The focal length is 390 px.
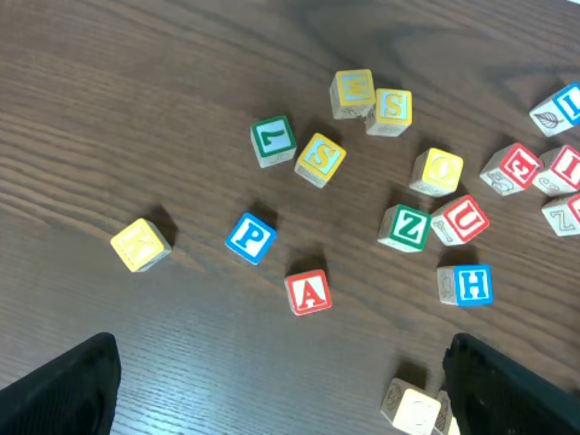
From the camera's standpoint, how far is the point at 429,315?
33.6 centimetres

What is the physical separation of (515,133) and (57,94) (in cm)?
41.3

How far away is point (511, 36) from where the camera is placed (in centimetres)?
38.0

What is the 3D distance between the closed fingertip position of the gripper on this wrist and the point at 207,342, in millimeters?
240

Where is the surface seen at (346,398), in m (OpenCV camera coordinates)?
(0.046, 0.148, 0.321)

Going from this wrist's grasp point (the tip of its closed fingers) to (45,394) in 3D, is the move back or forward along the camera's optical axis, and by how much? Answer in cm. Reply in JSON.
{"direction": "back", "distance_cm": 2.6}

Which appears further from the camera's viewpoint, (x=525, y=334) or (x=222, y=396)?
(x=525, y=334)

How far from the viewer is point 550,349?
1.121ft

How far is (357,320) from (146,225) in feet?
0.612

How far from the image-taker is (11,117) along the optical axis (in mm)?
327

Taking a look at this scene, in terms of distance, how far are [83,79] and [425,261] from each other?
0.338 m

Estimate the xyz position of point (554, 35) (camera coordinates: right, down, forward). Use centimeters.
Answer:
(25.6, -17.7, 38.5)

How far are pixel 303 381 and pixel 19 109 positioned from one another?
0.333 m

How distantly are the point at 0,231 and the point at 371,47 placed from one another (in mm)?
360

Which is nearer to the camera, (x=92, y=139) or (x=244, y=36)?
(x=92, y=139)

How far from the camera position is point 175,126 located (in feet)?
1.111

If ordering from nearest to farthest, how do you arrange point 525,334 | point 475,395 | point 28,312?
1. point 475,395
2. point 28,312
3. point 525,334

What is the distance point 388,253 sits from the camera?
1.117ft

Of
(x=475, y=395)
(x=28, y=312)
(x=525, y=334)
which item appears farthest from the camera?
(x=525, y=334)

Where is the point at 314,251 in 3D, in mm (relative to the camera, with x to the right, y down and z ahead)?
(21, 29, 335)

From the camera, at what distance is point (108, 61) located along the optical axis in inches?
13.44

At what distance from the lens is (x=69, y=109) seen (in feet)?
1.090

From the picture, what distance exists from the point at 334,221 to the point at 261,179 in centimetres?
7.2

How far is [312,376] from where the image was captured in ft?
1.052

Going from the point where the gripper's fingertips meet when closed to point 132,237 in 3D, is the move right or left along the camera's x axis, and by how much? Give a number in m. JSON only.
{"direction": "left", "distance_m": 0.116}

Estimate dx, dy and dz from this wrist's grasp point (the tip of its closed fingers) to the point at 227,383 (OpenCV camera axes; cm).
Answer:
(-4.7, 10.0, 21.9)
